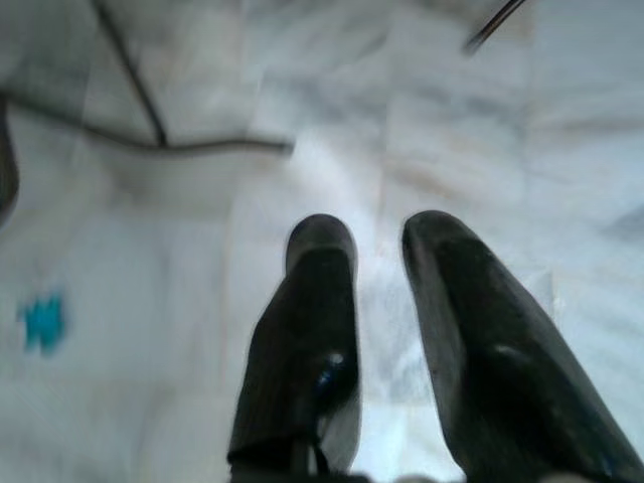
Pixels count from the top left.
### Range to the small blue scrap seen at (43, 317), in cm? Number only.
70

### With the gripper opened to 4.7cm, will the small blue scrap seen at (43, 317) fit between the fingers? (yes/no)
no

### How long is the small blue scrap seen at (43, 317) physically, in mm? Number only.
98

